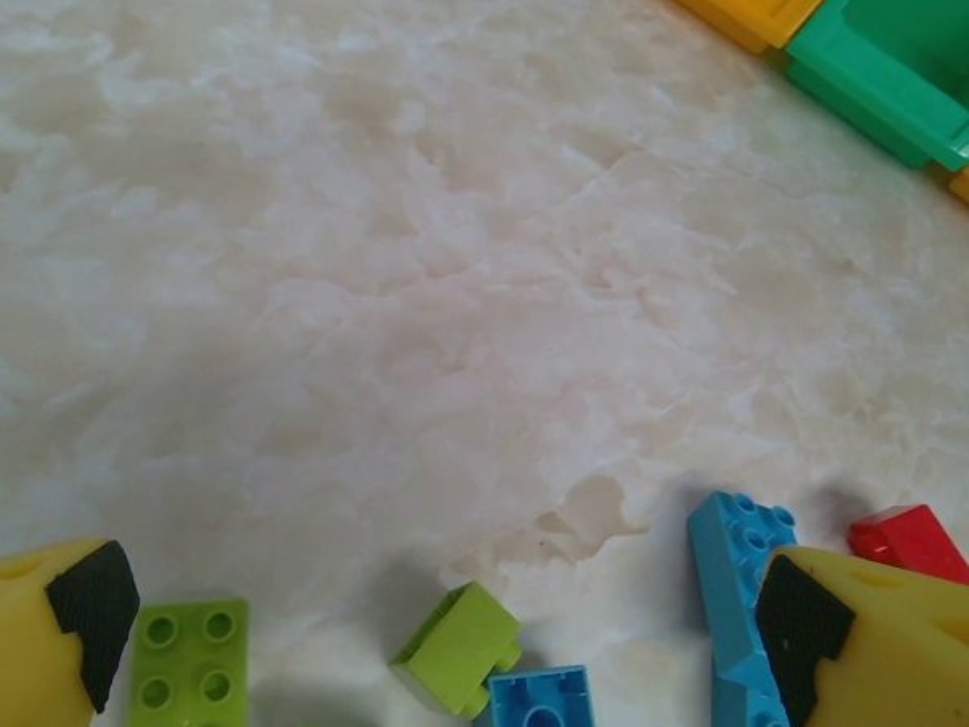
If paper is unrolled rightward across the image from beyond both, which of the blue brick at pixel (543, 698) or the red lego at pixel (906, 539) vanishes under it second? The red lego
Exchanging the blue brick at pixel (543, 698) with the red lego at pixel (906, 539), does the red lego at pixel (906, 539) travel toward the image's left or right side? Left
